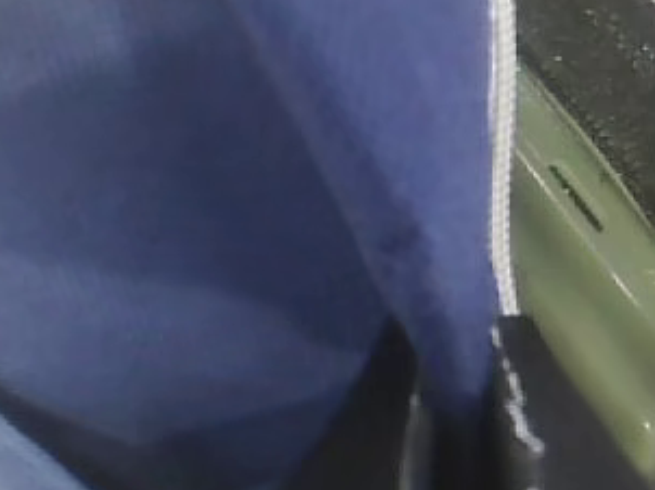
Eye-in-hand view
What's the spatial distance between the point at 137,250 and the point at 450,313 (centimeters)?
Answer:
4.0
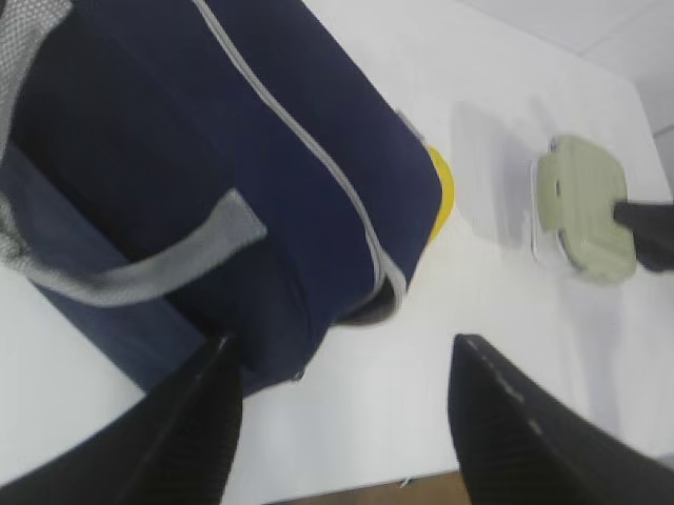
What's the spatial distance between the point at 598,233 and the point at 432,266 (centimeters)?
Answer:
16.5
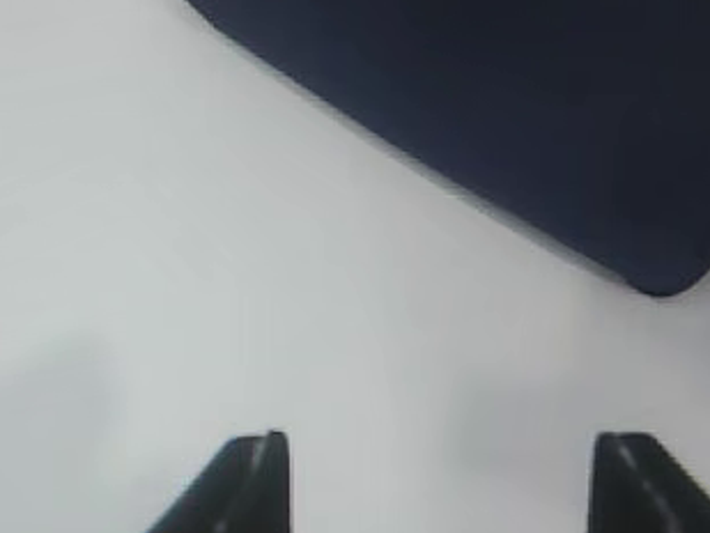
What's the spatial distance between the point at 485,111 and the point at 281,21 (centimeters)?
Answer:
7.5
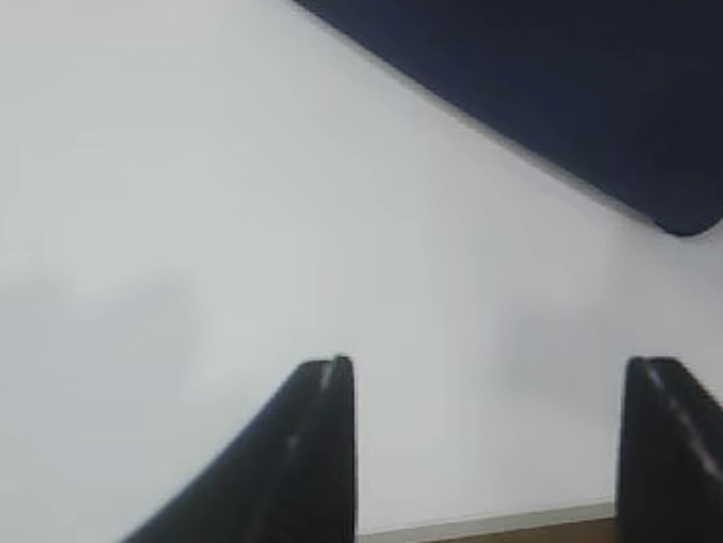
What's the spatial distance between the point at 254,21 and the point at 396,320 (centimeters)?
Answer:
13.7
